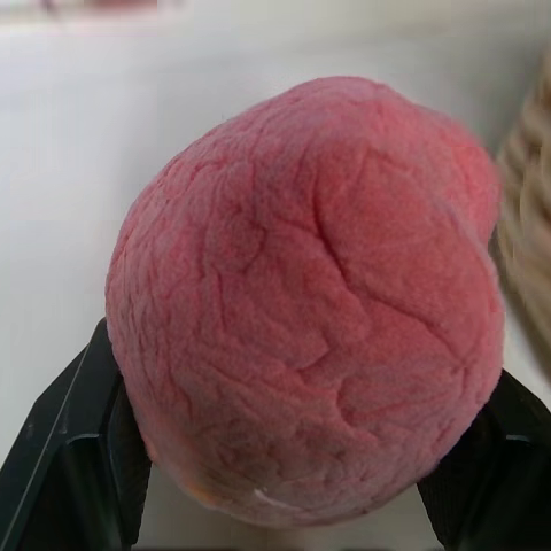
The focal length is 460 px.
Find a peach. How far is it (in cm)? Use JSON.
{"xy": [311, 299], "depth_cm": 5.4}
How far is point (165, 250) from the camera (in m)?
0.06
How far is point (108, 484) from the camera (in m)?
0.07
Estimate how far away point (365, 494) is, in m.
0.06
